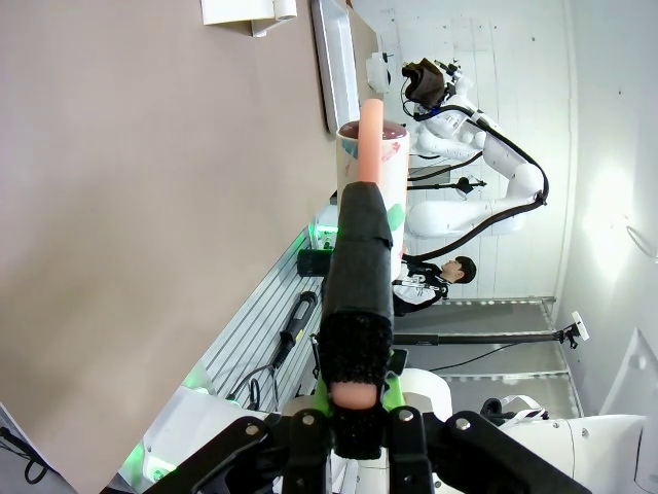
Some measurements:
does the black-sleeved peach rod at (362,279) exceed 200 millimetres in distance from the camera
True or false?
False
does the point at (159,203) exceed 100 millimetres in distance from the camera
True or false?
True
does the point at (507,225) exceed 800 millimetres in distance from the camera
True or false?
True
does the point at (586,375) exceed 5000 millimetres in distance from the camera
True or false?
False
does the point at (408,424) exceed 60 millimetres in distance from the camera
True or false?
True
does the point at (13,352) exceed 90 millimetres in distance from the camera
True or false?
True
